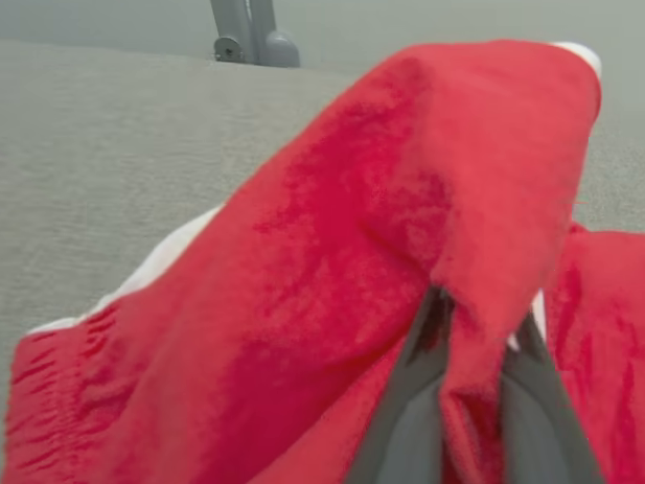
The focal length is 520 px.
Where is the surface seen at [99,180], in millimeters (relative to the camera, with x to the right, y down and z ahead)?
(-102, -29, 274)

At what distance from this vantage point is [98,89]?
0.331 m

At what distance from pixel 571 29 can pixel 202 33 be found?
0.438 m

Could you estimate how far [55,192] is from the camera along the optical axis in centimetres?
26.9

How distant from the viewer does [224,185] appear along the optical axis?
0.266 metres

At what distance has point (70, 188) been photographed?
0.271 meters

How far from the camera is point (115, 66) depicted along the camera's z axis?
0.351m

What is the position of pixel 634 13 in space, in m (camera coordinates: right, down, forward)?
(0.319, -0.242, 0.476)

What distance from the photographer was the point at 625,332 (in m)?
0.177

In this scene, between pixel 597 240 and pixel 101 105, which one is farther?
pixel 101 105

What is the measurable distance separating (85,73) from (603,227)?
31.4 centimetres

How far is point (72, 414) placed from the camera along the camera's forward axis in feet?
0.574

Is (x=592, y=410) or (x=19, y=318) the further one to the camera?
(x=19, y=318)

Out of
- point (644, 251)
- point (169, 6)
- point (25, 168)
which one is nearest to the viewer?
point (644, 251)

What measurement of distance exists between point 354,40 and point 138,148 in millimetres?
395

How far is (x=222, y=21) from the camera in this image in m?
0.630

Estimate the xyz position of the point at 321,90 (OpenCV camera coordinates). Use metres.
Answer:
(0.000, -0.093, 0.327)

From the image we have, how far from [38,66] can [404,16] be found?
1.199 ft

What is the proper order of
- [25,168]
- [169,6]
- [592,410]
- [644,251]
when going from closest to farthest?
1. [592,410]
2. [644,251]
3. [25,168]
4. [169,6]

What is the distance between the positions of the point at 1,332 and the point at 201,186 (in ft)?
0.316

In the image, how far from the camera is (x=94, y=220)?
10.03 inches

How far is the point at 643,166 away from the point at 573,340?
164 mm
